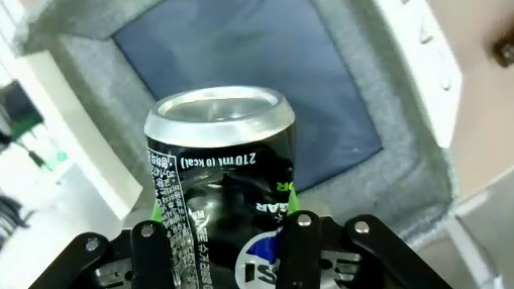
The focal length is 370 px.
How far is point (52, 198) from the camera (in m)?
0.430
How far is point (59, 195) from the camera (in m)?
0.429
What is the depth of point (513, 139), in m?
0.305
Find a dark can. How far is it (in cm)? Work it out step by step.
Pixel: (219, 142)
Endpoints: (157, 197), (288, 197)
Size in pixels = 288 - 157 = 131 px
Real size: about 4.0 cm
Depth = focal length * real size / size in pixels = 370 * 4.0 / 131 = 11.3 cm
